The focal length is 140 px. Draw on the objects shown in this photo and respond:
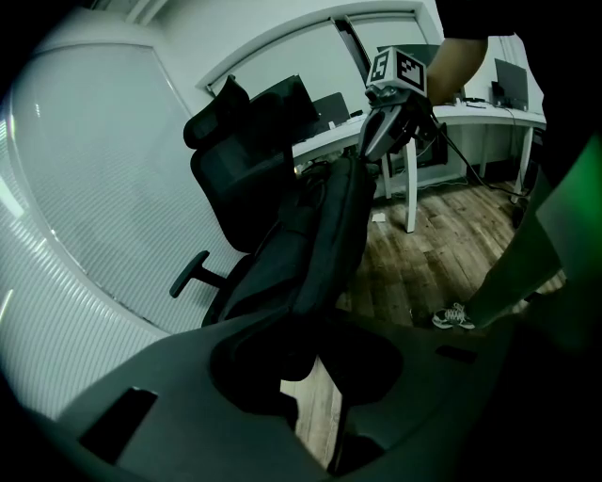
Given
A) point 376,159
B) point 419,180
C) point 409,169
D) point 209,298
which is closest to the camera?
point 376,159

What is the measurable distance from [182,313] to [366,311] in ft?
3.376

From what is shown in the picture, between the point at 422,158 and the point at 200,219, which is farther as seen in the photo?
the point at 422,158

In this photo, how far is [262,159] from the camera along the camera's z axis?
0.454 m

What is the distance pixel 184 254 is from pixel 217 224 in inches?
13.90

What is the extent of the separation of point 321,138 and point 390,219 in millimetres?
885

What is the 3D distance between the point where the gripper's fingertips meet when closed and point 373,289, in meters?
0.876

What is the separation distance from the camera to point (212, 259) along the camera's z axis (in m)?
0.854

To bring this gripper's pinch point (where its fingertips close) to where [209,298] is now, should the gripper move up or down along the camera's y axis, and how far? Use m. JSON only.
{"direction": "down", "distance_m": 0.324}

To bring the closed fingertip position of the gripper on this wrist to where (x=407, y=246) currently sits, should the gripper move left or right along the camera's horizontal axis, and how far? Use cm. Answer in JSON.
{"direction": "right", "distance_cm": 76.5}

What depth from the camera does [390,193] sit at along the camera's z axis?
51.05 inches

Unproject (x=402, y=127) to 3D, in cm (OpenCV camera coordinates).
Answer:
(15.6, -17.2, 15.8)

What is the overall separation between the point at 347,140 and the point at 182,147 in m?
1.127

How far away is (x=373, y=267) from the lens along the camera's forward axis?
916 millimetres

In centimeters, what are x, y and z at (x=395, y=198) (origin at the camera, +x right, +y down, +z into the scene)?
(97.5, -42.2, 128.4)

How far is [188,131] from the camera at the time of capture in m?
0.433

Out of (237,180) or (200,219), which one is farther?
(200,219)

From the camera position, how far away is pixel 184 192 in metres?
0.753

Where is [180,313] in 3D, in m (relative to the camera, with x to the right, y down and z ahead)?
(-0.636, 0.395, 0.562)

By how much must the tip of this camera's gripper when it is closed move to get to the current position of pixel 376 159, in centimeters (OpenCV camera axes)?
(11.1, -17.8, 8.1)

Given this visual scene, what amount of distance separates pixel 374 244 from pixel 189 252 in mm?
1283

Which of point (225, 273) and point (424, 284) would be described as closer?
point (424, 284)

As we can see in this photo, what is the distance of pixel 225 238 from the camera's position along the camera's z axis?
3.314 feet

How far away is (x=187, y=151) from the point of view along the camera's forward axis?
2.616ft

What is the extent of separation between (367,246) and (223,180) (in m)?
1.052

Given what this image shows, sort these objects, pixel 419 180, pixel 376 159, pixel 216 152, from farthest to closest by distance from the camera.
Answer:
pixel 419 180
pixel 216 152
pixel 376 159

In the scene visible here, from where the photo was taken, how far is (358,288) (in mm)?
866
